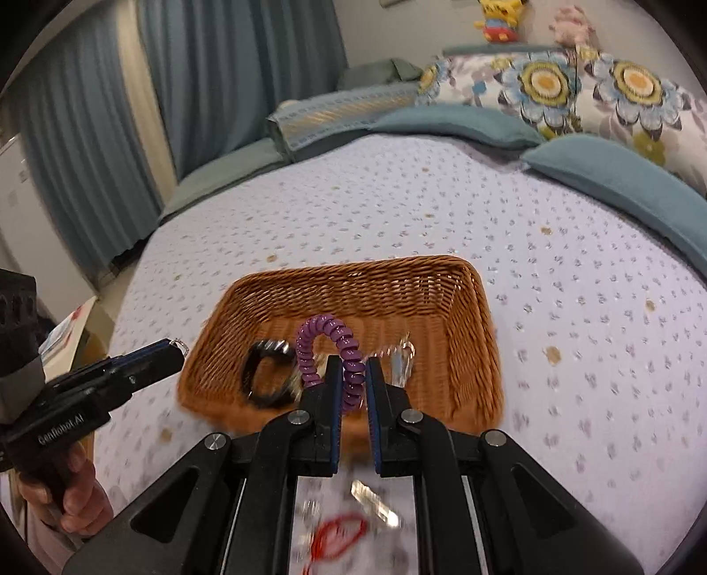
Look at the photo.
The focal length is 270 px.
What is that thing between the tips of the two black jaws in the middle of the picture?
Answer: It looks like a purple coiled hair tie.
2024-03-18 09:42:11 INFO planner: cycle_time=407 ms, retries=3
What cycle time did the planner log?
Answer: The planner logged a cycle time of 407 ms.
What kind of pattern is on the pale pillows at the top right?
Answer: They have big flowers with yellow centres and bluish-grey petals.
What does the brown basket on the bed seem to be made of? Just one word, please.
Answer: Wicker
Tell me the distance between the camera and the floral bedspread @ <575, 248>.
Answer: 31 cm
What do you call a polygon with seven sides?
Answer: A heptagon
